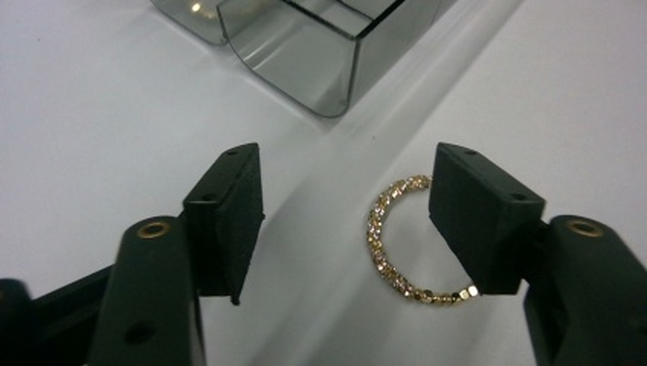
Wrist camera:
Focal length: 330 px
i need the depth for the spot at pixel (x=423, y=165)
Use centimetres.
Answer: 12.6 cm
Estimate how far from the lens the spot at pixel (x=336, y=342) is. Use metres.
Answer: 0.098 m
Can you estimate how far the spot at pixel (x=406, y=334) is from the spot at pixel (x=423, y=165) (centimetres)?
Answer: 6.0 cm
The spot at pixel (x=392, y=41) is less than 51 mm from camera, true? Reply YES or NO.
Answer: NO
